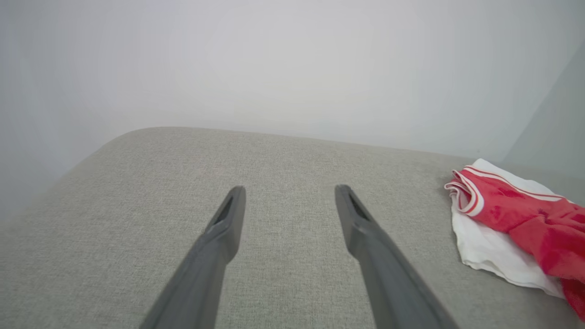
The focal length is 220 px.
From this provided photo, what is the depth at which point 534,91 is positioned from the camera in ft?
1.923

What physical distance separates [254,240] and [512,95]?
77.9cm

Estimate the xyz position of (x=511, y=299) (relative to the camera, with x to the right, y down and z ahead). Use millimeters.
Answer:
(212, 135, 204)

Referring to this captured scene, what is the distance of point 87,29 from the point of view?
1.593 ft

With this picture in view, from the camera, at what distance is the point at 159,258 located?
0.208 m

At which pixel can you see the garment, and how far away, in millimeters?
[516,224], 256 millimeters

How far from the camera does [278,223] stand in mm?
252

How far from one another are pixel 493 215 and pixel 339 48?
16.74 inches

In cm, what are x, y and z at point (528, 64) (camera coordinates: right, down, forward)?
(61.3, -24.4, 54.8)

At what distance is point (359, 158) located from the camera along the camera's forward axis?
39.6 cm

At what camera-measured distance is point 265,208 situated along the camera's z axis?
27.0 cm

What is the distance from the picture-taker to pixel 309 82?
550 millimetres

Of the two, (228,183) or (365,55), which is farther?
(365,55)

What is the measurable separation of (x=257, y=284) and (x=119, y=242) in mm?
144

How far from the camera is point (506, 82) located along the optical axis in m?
0.570

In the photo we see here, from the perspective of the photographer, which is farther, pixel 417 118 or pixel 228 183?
pixel 417 118

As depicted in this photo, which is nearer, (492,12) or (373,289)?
(373,289)

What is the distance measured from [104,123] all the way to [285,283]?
0.681 meters
